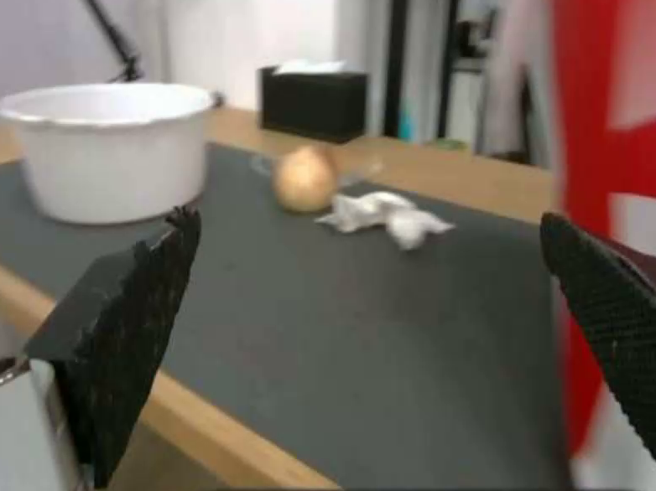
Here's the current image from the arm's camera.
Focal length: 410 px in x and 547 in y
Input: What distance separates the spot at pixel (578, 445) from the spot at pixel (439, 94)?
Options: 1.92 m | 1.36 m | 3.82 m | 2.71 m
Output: 1.36 m
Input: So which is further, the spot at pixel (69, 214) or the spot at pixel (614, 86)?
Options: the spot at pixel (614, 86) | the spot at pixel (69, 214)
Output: the spot at pixel (69, 214)
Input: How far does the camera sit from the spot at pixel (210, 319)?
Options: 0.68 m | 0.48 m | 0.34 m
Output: 0.34 m
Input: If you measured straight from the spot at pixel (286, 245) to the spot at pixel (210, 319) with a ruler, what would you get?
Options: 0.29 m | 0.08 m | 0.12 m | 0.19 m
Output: 0.12 m
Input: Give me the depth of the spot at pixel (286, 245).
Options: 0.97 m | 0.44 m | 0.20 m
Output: 0.44 m
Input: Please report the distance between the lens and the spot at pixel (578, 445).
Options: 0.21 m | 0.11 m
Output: 0.21 m
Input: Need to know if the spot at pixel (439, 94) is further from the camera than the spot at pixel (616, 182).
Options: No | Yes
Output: Yes
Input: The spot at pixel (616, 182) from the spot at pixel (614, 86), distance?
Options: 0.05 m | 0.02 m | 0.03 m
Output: 0.03 m
